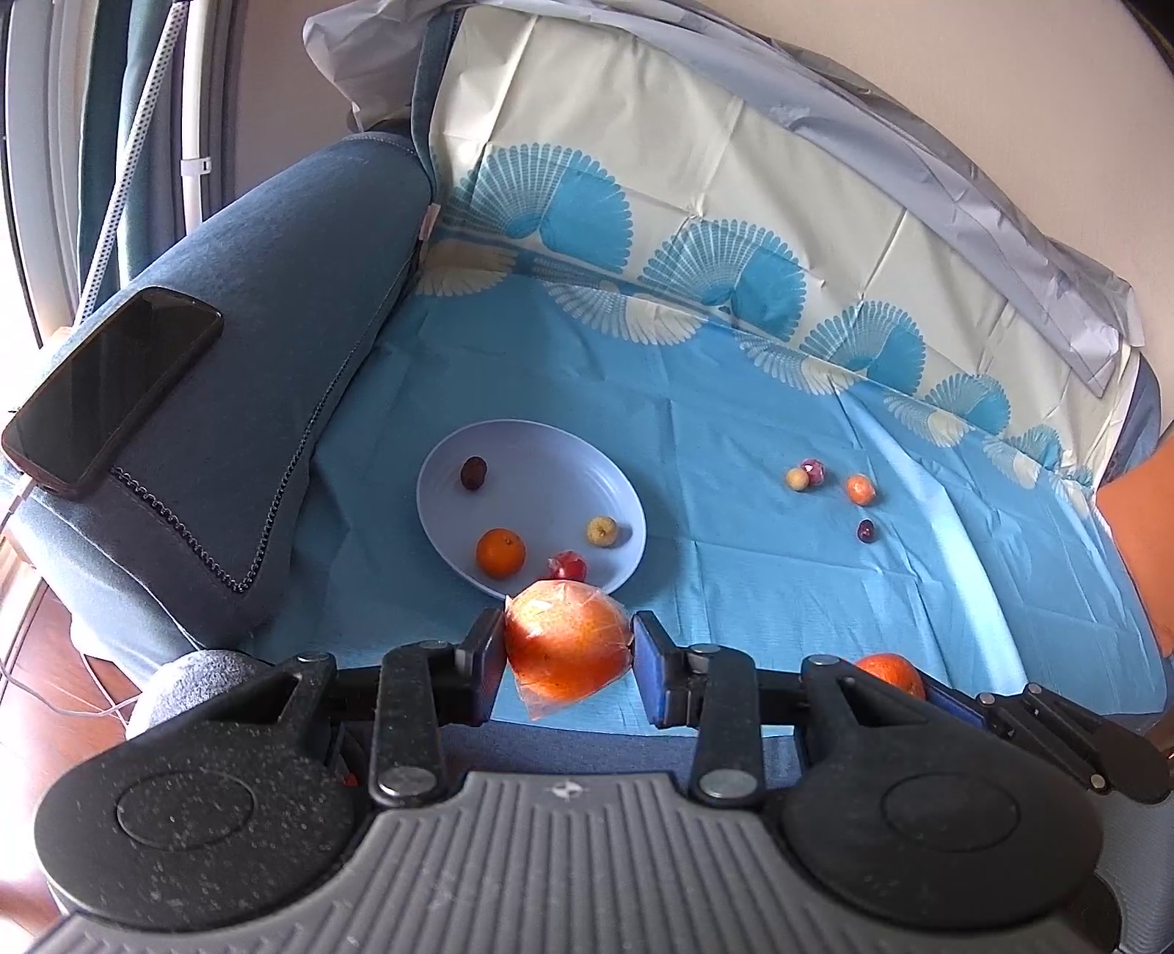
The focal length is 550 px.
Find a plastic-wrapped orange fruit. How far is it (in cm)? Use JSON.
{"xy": [567, 646], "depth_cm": 12.9}
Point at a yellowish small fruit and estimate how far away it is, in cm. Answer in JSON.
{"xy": [602, 529], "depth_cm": 46.3}
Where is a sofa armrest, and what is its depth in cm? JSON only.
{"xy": [294, 307], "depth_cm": 37.4}
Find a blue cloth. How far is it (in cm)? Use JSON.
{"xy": [734, 588], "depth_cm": 48.9}
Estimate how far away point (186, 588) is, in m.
0.243
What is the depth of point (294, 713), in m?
0.072
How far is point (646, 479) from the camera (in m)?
0.554
